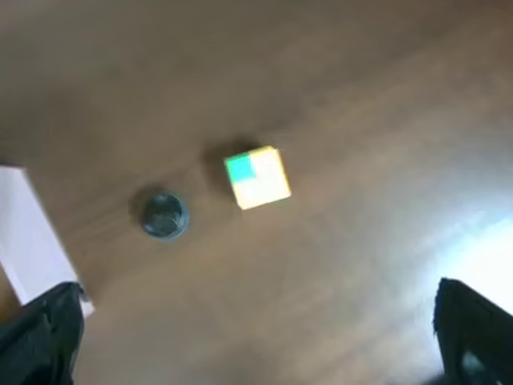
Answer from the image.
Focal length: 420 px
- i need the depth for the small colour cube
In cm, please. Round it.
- 41 centimetres
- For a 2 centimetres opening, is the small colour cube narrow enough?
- nope
